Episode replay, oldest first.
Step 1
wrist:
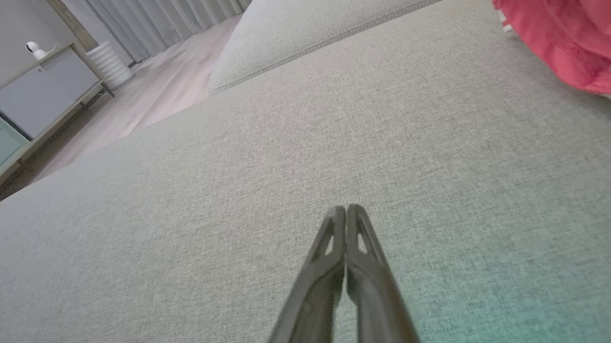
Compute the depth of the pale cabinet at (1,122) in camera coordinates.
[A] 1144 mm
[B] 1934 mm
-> B
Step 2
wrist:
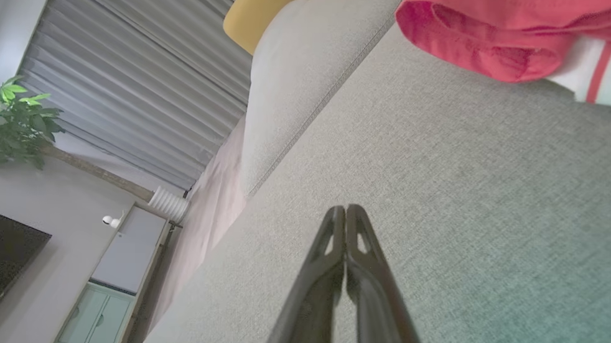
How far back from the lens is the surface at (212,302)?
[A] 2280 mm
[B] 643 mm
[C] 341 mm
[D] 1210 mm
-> C
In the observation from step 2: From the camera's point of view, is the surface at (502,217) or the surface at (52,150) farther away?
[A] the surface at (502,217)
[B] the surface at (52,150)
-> B
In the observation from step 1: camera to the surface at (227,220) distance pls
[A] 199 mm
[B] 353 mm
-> A
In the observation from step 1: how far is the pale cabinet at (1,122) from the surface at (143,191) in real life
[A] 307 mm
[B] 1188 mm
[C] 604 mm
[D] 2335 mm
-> D
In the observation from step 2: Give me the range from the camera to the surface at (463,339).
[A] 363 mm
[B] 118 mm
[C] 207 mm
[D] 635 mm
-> B
